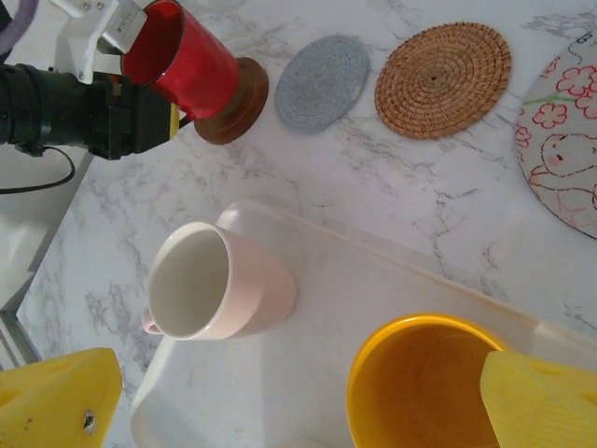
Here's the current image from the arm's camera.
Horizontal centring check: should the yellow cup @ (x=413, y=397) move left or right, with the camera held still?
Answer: left
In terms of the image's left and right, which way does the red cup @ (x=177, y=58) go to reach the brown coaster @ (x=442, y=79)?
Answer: right
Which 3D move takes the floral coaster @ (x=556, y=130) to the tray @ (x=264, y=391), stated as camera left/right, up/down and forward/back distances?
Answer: left 204 millimeters, down 205 millimeters and forward 63 millimeters
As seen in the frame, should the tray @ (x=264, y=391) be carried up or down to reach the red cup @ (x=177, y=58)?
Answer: up
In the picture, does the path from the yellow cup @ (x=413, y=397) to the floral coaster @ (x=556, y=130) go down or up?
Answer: up
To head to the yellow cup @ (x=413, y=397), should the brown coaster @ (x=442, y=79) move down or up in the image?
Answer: down
